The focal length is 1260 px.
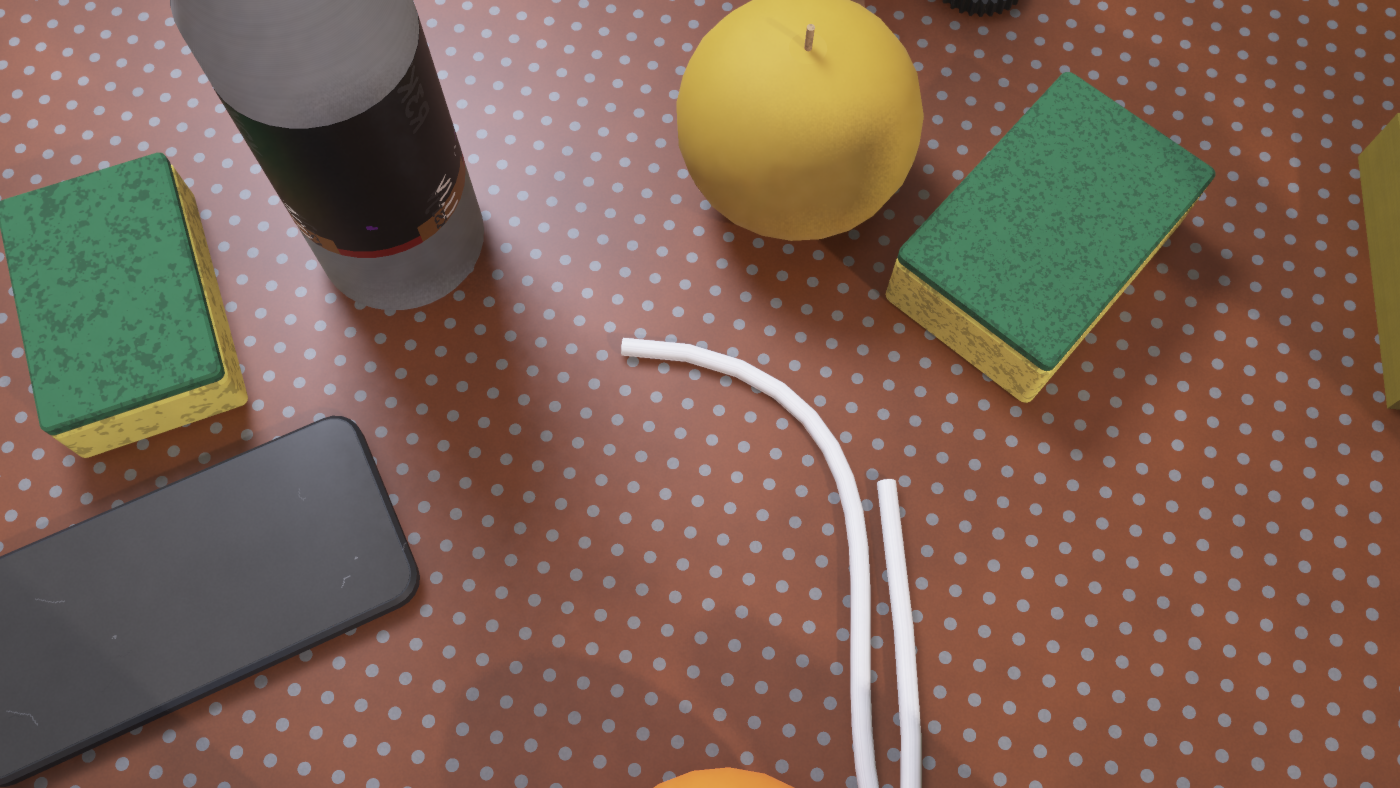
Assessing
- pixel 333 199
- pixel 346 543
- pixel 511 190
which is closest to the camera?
pixel 333 199

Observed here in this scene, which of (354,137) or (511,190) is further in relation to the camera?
(511,190)

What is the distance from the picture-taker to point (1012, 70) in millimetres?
483

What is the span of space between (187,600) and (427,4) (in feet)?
0.803

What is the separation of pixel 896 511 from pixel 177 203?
0.264 metres

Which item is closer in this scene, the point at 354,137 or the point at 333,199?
the point at 354,137

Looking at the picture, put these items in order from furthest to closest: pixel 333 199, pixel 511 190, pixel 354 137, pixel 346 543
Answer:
pixel 511 190 → pixel 346 543 → pixel 333 199 → pixel 354 137

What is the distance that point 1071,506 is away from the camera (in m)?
0.420

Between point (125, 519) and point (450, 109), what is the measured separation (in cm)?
18.8

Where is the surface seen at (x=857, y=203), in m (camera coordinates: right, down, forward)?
(0.051, -0.062, 0.410)

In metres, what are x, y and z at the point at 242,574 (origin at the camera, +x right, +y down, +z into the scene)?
(-0.147, 0.058, 0.402)

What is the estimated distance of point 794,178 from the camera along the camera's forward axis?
398 millimetres

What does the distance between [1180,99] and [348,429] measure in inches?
13.01

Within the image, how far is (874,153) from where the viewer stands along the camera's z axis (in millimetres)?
399

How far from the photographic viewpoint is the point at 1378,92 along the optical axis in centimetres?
48.0

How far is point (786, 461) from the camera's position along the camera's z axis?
42.5cm

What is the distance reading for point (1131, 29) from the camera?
0.490 m

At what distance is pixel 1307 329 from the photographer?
44.4 cm

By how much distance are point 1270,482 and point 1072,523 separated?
0.070 meters

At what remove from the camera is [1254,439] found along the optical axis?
1.406 ft

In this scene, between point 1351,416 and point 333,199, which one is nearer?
point 333,199

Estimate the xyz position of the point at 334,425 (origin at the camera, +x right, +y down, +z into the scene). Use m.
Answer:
(-0.122, 0.011, 0.421)

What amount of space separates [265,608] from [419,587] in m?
0.048
